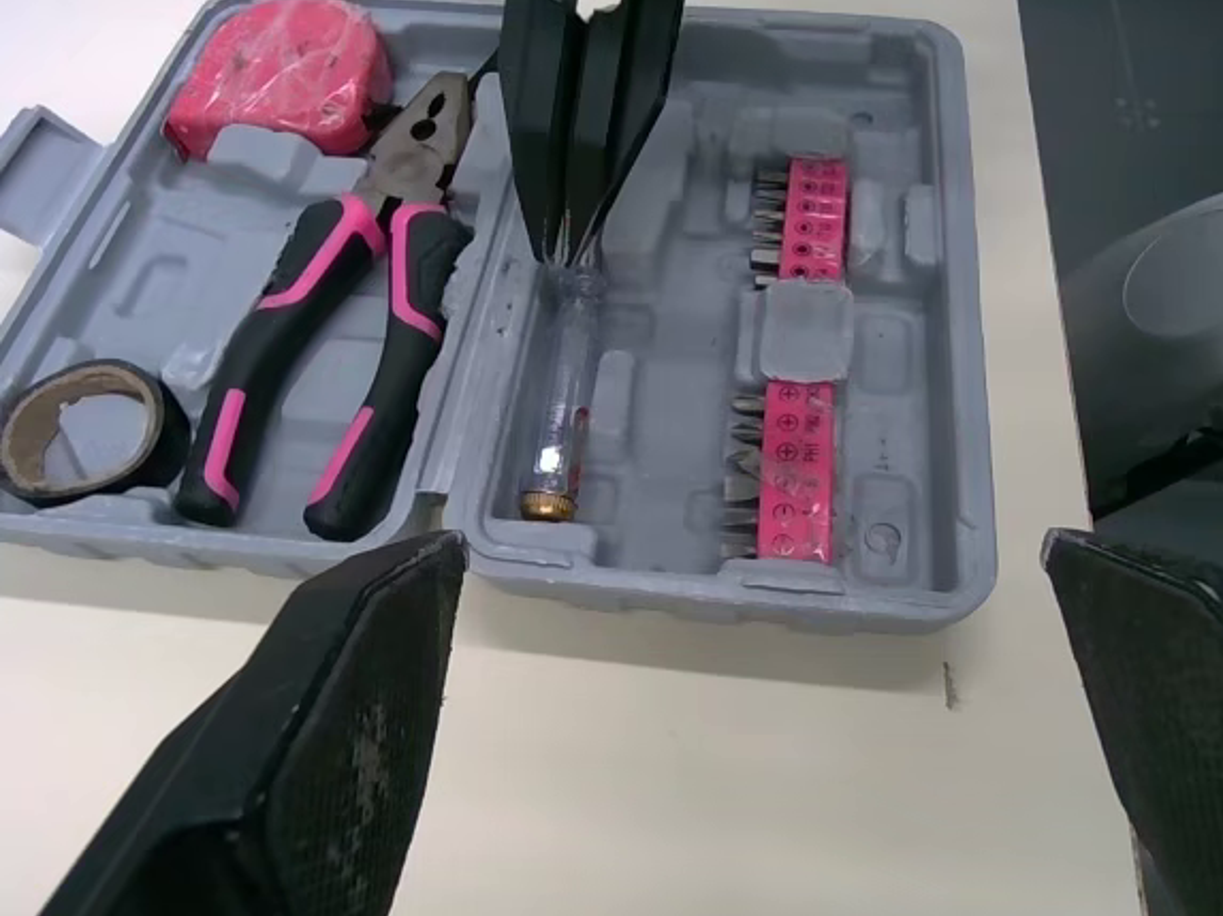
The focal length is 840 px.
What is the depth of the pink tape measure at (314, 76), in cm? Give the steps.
Actual span ~ 6.0 cm
Edges: (188, 78), (390, 75)
Apparent span = sqrt((390 - 188)**2 + (78 - 75)**2) = 202 px
Depth = focal length * actual span / apparent span = 840 * 6.0 / 202 = 25.0 cm
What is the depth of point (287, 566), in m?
0.188
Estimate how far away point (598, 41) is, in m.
0.168
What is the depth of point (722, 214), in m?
0.238
